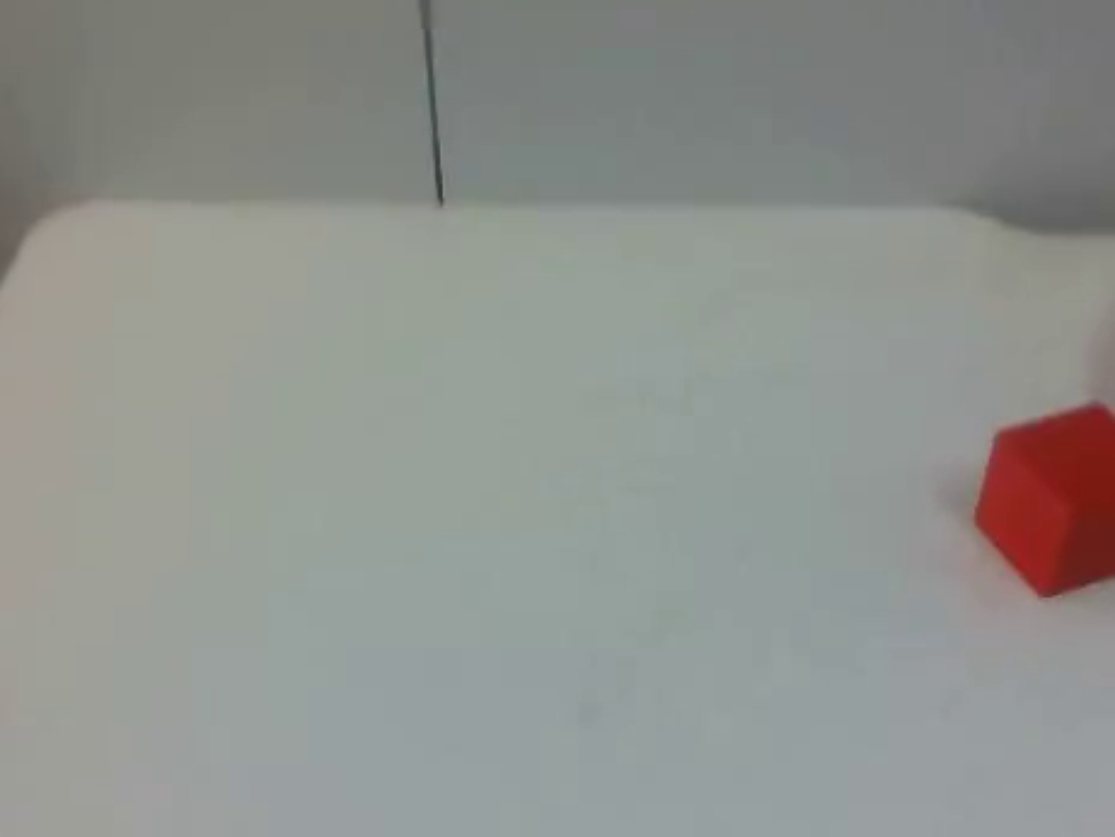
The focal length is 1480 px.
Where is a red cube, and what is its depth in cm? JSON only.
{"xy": [1077, 494], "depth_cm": 54.0}
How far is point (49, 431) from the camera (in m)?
0.656
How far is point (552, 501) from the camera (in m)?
0.617
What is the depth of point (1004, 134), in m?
0.749
